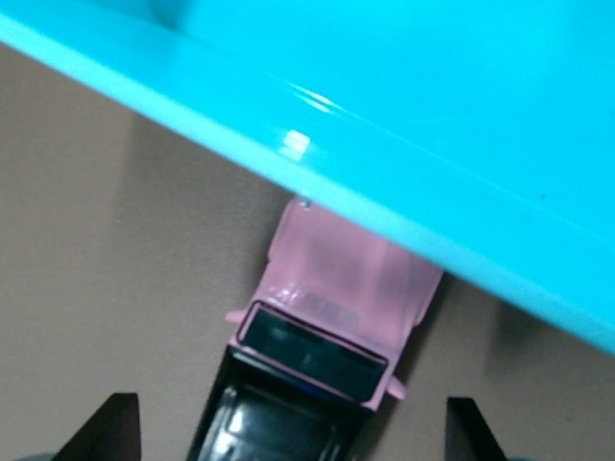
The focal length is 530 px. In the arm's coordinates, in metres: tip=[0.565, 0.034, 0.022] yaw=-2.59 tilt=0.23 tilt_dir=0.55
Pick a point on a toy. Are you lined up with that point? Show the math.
Toy: pixel (314, 362)
Where the gripper would land: (297, 407)
Offset right in the image ≈ 0.009 m
Offset up in the image ≈ 0.020 m
Image right, in the arm's axes = (cos(yaw), sin(yaw)) = (cos(-2.59), sin(-2.59)) = (-0.852, -0.524)
Image up, in the arm's axes = (-sin(yaw), cos(yaw)) = (0.524, -0.852)
Move = offset right · image right + offset up · image up = 0.009 · (-0.852, -0.524) + 0.020 · (0.524, -0.852) = (0.003, -0.022) m
Goal = tip + move = (0.565, 0.034) + (0.003, -0.022) = (0.568, 0.012) m
Length of the move = √(0.003² + (-0.022)²) = 0.022 m
Lined up (within 0.02 m)? 0.022 ≥ 0.02, so no
